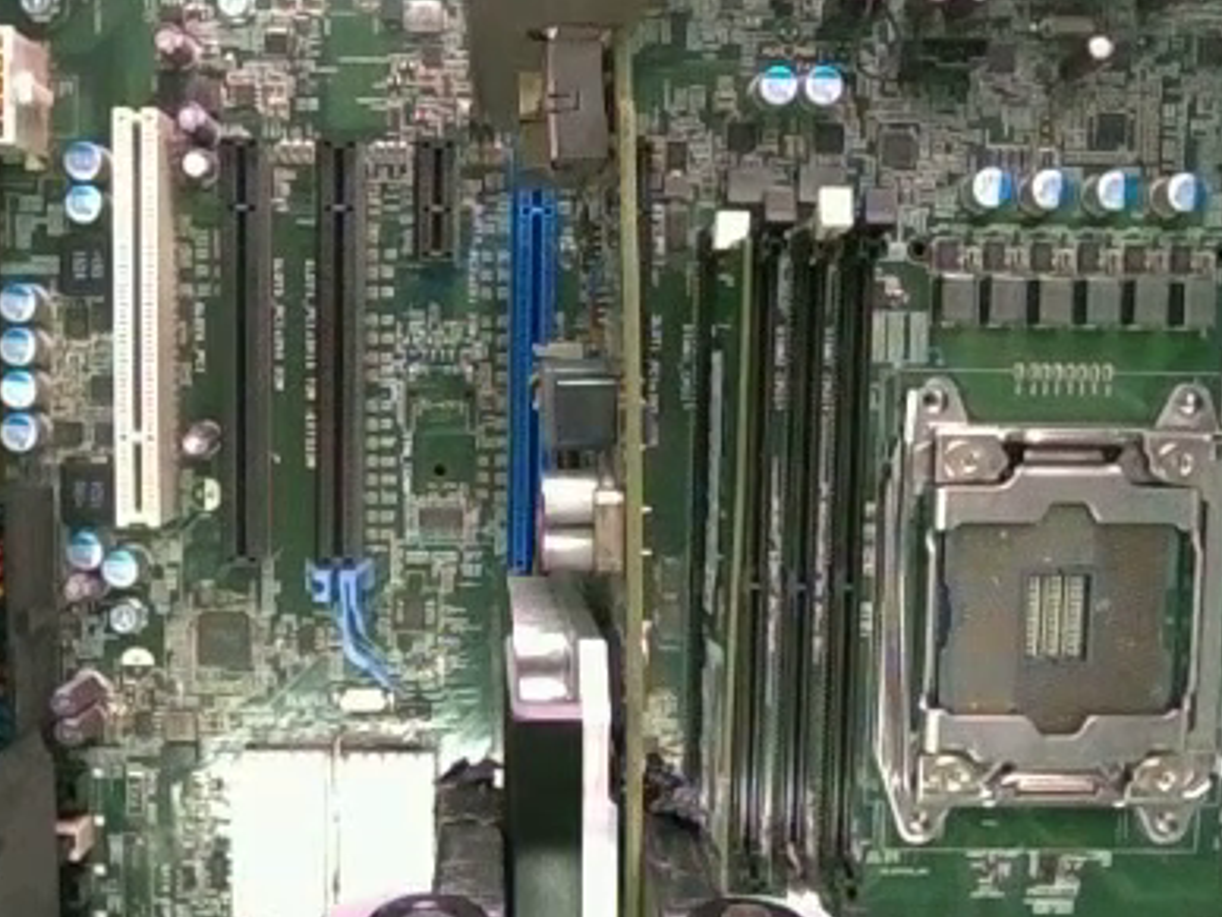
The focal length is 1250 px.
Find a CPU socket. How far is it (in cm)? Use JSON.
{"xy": [1050, 553], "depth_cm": 26.9}
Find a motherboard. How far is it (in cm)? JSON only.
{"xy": [1050, 644], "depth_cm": 27.1}
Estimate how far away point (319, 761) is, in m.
0.272
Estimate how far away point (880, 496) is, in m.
0.269
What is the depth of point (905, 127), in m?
0.264
